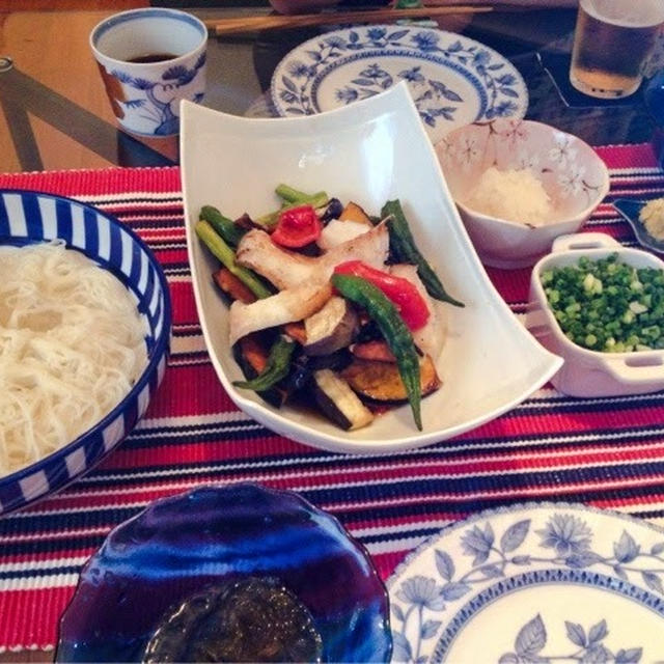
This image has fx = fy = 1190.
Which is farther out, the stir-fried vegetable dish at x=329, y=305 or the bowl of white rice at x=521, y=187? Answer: The bowl of white rice.
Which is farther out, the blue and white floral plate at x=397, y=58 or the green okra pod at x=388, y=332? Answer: The blue and white floral plate.
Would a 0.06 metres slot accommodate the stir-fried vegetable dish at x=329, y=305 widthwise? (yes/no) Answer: No.
